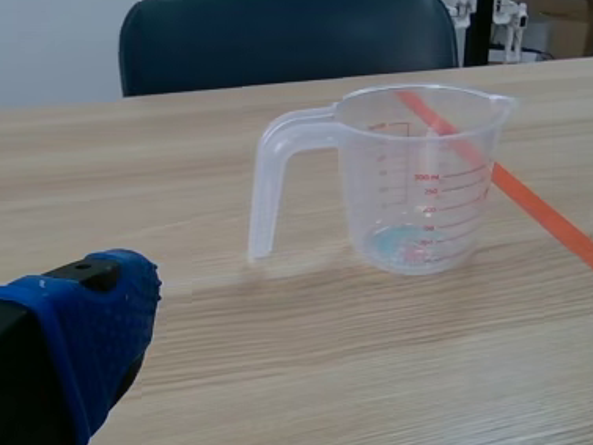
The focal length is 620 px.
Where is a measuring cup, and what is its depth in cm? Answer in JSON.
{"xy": [414, 143], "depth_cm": 28.7}
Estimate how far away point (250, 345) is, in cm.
30.0
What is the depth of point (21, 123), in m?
0.580
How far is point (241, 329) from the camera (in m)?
0.311
